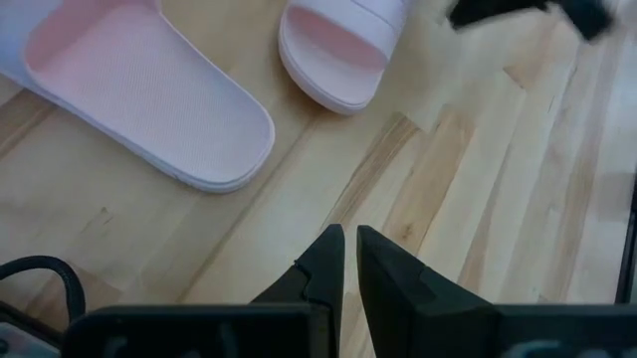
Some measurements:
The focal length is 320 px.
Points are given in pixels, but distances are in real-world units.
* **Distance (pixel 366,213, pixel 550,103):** 0.26 meters
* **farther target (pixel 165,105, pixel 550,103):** Pixel 550,103
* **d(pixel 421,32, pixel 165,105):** 0.25 meters
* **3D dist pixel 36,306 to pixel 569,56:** 0.55 meters
